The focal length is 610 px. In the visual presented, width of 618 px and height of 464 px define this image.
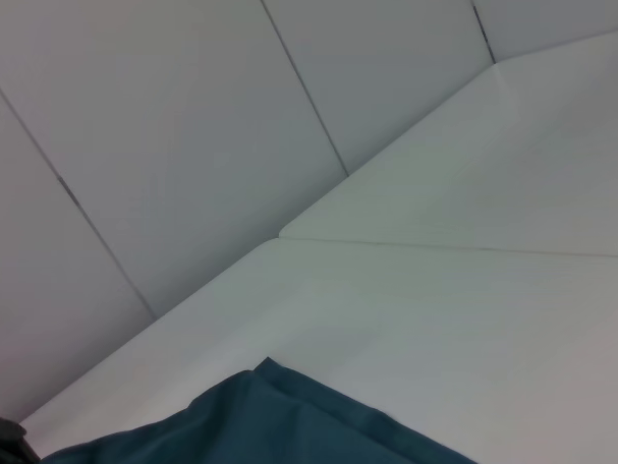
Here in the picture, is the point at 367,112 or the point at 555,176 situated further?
the point at 367,112

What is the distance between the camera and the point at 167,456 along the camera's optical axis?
20.86 inches

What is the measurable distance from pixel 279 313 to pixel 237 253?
1.005ft

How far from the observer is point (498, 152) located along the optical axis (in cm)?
79.1

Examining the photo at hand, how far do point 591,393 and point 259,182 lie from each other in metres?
0.681

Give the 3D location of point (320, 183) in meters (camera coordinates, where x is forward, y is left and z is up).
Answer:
(1.038, -0.019, 0.082)

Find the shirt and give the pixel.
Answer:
[292,428]

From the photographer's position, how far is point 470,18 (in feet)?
3.768

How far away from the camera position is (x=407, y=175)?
0.884m

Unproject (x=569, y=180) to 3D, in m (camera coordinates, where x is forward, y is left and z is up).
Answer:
(0.631, -0.266, 0.052)

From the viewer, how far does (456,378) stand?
1.470 feet

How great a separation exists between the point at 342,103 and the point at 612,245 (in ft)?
2.023

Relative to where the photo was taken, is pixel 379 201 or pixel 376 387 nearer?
pixel 376 387

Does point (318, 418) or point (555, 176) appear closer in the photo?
point (318, 418)

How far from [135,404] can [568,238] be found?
0.468 metres

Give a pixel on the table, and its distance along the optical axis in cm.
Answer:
(474,327), 49.1 cm

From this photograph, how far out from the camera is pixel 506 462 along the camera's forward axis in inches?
14.22

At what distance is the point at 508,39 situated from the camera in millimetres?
1134

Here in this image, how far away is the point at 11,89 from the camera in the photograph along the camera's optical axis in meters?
0.799
